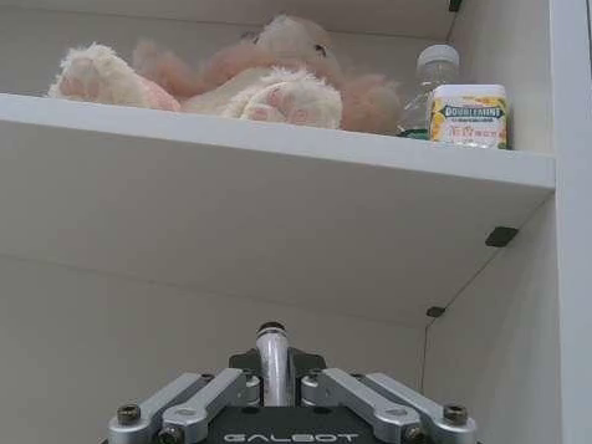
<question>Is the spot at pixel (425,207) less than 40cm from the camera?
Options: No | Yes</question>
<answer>Yes</answer>
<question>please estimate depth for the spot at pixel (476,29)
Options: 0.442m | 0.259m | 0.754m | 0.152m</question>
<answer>0.442m</answer>
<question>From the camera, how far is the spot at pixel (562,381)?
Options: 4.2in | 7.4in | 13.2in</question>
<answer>7.4in</answer>
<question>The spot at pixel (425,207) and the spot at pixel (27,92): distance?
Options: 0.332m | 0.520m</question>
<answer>0.520m</answer>
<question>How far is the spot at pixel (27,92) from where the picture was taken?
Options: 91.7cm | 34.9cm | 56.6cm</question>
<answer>56.6cm</answer>
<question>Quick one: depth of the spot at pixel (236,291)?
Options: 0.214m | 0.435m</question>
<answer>0.435m</answer>
